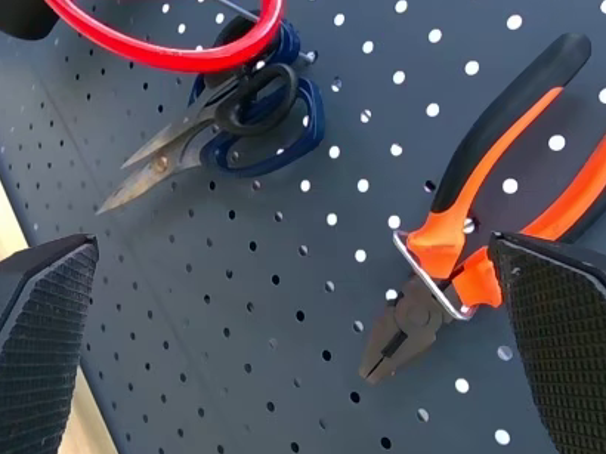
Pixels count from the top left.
depth to the point at (253,448): 32.2 centimetres
lens-to-blue-handled scissors at (235,123) distance: 28.0 centimetres
the point at (226,383) ↔ the point at (583,101) distance: 22.7 centimetres
